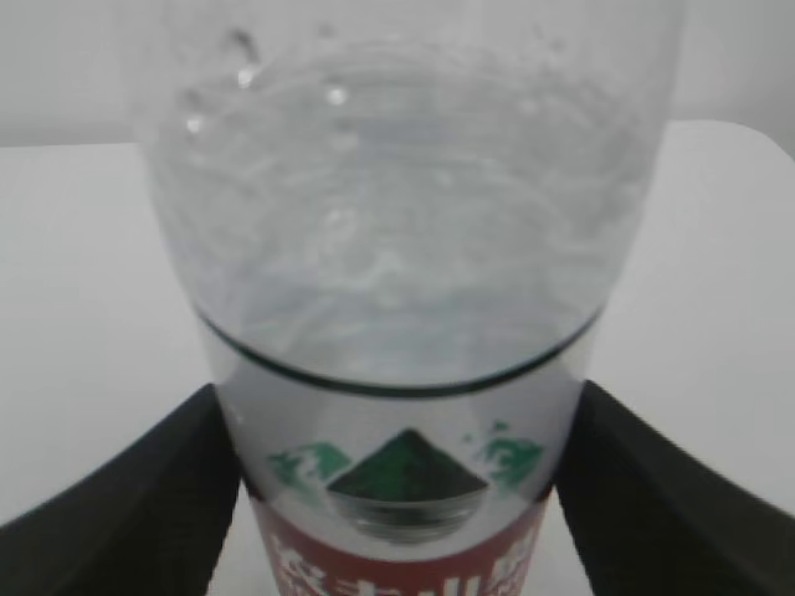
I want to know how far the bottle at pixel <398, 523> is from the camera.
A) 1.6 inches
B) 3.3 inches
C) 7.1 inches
B)
